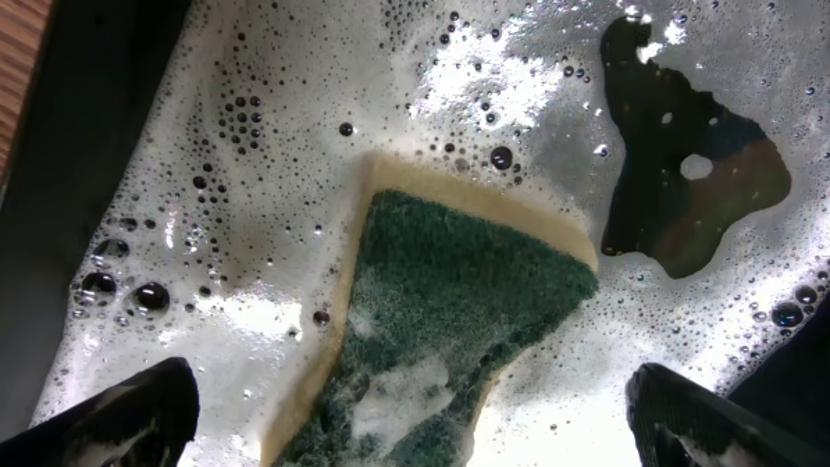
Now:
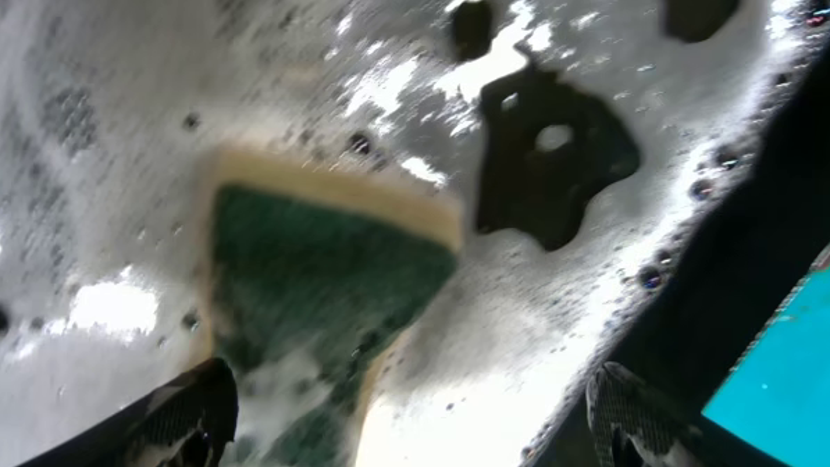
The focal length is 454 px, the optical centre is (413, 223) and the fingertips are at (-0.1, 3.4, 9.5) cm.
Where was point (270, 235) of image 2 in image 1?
[421, 242]
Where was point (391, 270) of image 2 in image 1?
[531, 285]
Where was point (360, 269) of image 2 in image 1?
[501, 281]
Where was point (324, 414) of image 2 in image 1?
[442, 421]
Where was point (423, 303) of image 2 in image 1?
[555, 321]
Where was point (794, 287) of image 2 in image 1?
out of view
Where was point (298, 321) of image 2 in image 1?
[436, 327]
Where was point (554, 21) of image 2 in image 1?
[711, 41]
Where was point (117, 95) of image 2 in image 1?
[283, 102]
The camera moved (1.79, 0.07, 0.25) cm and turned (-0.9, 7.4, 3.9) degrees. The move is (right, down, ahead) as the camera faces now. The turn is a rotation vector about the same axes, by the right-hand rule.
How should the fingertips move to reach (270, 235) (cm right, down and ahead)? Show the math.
Match in image 1: (421, 242)
Lens distortion: small
With the camera's turn undone = (421, 242) rotated by (0.9, -7.4, -3.9) degrees = (363, 236)
Parallax in x = 363 - 270 = 93 px
Pixels from centre = 363 - 413 = -50 px
Depth = (focal length * move right - pixels from centre * move ahead) / parallax = (454 * 1.79 - (-50) * 0.25) / 93 = (812.66 - (-12.5)) / 93 = 825.16 / 93 = 8.9 cm
Right of the camera = (x - centre x) * depth / focal length = (270 - 413) * 8.9 / 454 = -2.8 cm
Down from the camera = (y - centre y) * depth / focal length = (235 - 223) * 8.9 / 454 = 0.2 cm
Offset = (right, down, depth) - fingertips = (-2.8, 0.2, 8.9) - (-0.1, 3.4, 9.5) = (-2.7, -3.2, -0.6) cm
Between the fingers? no
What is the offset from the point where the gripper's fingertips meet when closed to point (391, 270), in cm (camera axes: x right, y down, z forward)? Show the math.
Match in image 1: (531, 285)
Lens distortion: small
With the camera's turn undone = (531, 285) rotated by (0.9, -7.4, -3.9) degrees = (474, 270)
Parallax in x = 474 - 391 = 83 px
Pixels from centre = 474 - 413 = 61 px
Depth = (focal length * move right - pixels from centre * move ahead) / parallax = (454 * 1.79 - 61 * 0.25) / 83 = (812.66 - 15.25) / 83 = 797.41 / 83 = 9.6 cm
Right of the camera = (x - centre x) * depth / focal length = (391 - 413) * 9.6 / 454 = -0.5 cm
Down from the camera = (y - centre y) * depth / focal length = (270 - 223) * 9.6 / 454 = 1.0 cm
Offset = (right, down, depth) - fingertips = (-0.5, 1.0, 9.6) - (-0.1, 3.4, 9.5) = (-0.4, -2.4, 0.1) cm
Between the fingers? no
